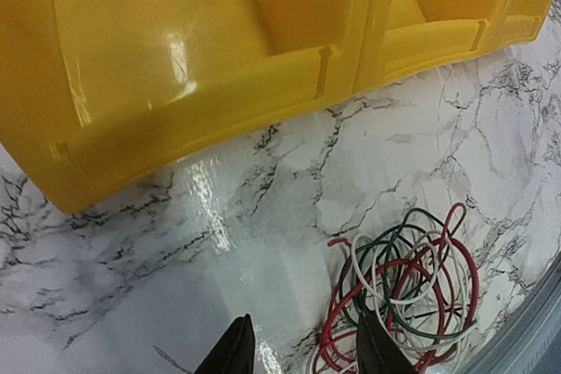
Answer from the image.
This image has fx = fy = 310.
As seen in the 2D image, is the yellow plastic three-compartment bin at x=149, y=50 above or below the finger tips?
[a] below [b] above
b
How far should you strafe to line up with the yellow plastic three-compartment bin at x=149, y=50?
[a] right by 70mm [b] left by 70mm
b
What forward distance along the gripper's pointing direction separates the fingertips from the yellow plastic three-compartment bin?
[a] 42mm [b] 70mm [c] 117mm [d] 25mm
b
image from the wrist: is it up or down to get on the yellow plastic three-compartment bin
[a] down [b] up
b
